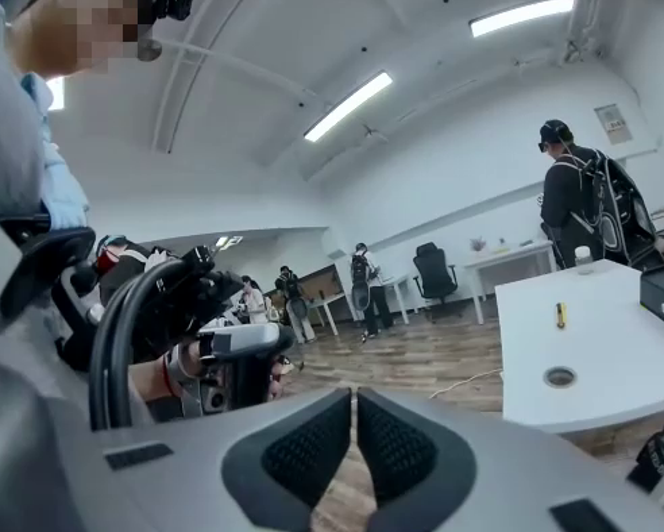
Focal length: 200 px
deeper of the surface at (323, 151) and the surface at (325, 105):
the surface at (323, 151)
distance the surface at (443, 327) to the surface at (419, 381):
117 centimeters
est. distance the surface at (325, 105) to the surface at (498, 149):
246 centimeters
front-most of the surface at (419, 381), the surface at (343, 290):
the surface at (419, 381)
